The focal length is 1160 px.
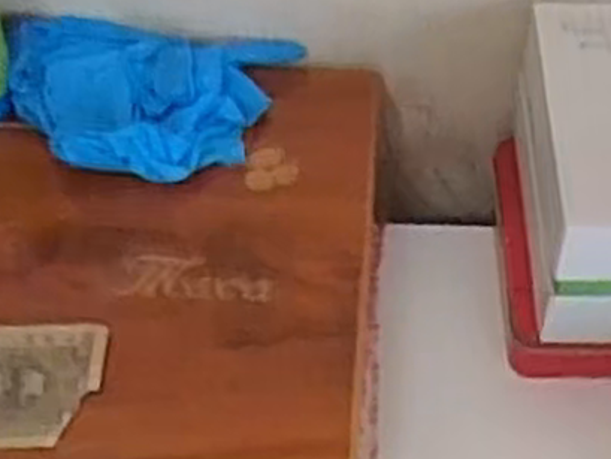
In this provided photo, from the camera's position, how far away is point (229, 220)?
46.4 centimetres

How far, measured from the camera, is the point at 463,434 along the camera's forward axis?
1.566ft

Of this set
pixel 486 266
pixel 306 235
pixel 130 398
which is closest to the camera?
pixel 130 398

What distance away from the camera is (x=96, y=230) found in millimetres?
461

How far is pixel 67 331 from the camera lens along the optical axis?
1.395 feet

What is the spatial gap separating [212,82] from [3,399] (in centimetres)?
15.9

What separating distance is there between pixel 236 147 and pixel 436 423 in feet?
0.466

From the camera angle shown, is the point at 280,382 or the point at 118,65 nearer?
the point at 280,382

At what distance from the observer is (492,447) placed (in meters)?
0.477

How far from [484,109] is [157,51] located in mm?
156

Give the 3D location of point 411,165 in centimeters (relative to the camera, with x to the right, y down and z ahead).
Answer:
(5.3, -3.2, 57.3)

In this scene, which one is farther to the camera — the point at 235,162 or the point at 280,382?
the point at 235,162

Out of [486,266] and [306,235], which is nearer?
[306,235]

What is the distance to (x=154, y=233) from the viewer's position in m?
0.460

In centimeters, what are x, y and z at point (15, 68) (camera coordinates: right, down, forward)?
(-11.9, -6.6, 48.8)

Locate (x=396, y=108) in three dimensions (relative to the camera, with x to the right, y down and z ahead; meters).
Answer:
(0.043, -0.057, 0.550)

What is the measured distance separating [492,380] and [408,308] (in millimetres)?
48

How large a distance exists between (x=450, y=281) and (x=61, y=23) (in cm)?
20.6

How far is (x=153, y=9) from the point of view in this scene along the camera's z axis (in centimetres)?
51.1

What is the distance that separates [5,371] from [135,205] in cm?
9.0

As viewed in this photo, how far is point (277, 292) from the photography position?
43.7 cm

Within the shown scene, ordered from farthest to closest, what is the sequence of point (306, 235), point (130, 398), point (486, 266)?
point (486, 266)
point (306, 235)
point (130, 398)

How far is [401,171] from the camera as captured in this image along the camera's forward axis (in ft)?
1.890
